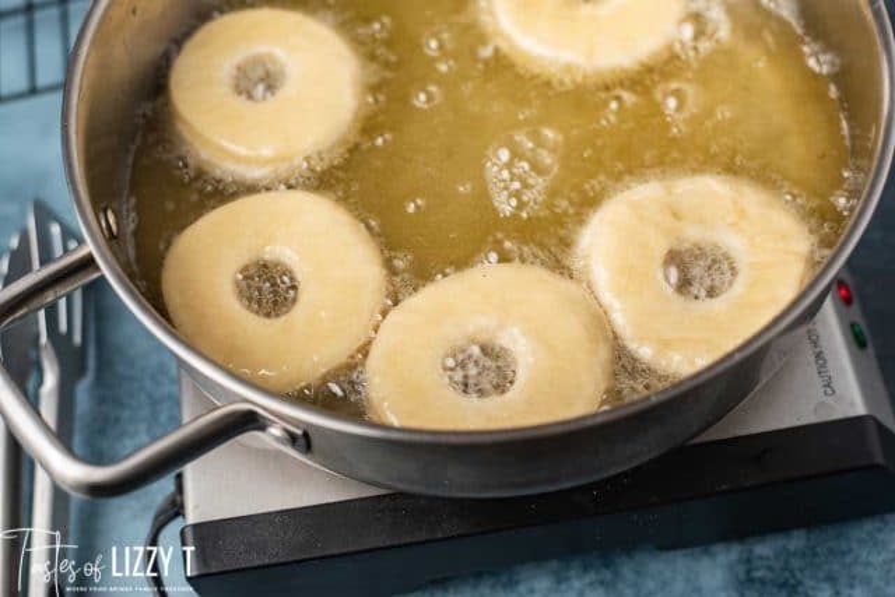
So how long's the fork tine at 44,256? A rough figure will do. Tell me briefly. Looks like 2 in.
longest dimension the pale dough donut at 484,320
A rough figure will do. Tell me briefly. Around 3 in, longest side.
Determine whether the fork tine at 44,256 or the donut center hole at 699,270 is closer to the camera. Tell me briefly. the donut center hole
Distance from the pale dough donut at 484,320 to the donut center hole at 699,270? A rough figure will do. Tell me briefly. I get 3 in.
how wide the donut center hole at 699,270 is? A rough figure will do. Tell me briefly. Something like 1 in.
